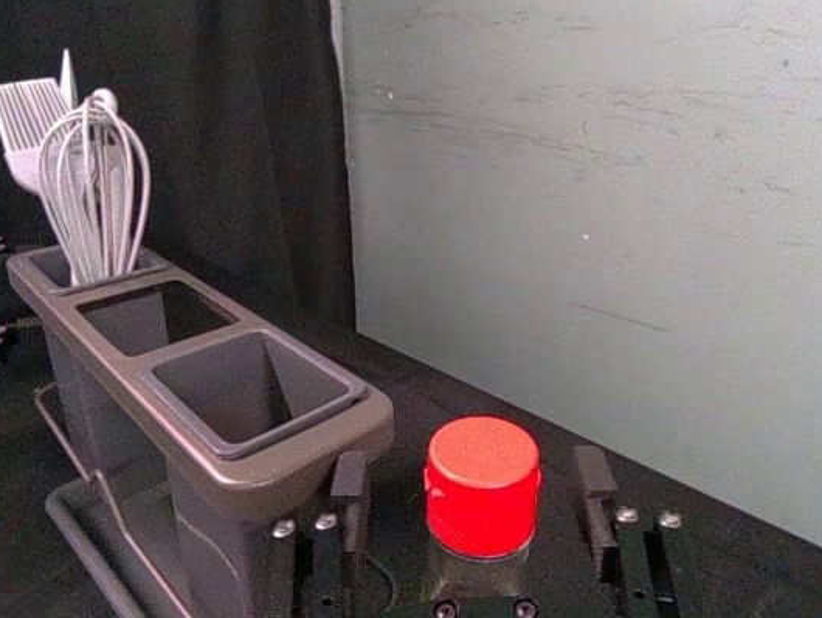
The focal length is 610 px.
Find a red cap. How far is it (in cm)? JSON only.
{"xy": [483, 461], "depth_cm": 13.4}
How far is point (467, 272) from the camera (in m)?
0.866
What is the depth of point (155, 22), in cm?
80.0
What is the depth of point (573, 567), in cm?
33.1
